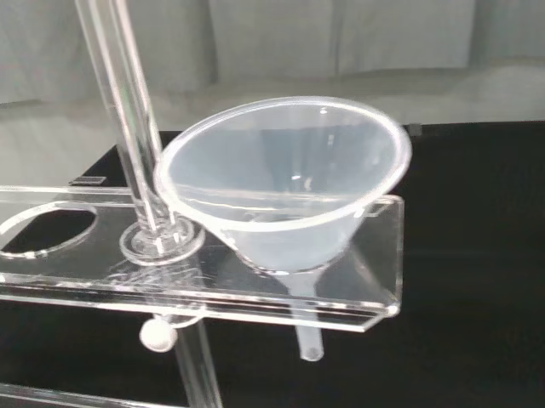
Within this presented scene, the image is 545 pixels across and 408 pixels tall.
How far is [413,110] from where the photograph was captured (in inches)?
41.51

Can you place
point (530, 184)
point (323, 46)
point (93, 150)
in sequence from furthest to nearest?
point (93, 150)
point (323, 46)
point (530, 184)

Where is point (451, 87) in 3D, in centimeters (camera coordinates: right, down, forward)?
(34.4, -22.8, 101.9)

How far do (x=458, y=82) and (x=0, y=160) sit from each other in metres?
1.035

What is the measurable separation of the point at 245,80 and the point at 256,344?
27.18 inches

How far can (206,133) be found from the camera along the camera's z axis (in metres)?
0.224

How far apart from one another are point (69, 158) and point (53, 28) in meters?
0.314

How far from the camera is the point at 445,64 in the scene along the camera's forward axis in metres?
0.977

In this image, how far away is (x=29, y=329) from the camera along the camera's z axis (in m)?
0.467

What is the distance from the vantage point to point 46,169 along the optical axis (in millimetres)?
1247

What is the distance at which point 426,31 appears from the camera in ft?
3.089

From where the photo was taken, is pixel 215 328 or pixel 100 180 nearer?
pixel 215 328

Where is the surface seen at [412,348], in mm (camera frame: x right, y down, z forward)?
(106, 111, 403)

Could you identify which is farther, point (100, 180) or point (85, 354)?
point (100, 180)

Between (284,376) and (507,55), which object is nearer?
(284,376)

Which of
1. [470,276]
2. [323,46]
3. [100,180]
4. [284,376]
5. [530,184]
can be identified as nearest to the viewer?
[284,376]

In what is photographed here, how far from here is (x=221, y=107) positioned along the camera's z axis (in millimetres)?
1053

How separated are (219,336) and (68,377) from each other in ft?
0.396

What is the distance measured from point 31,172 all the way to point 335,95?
0.750m

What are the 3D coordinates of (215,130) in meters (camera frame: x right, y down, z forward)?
(-0.026, -0.032, 0.225)

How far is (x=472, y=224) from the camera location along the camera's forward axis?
0.544 meters

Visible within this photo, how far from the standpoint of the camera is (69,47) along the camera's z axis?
3.420ft

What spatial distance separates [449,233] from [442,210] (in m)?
0.046
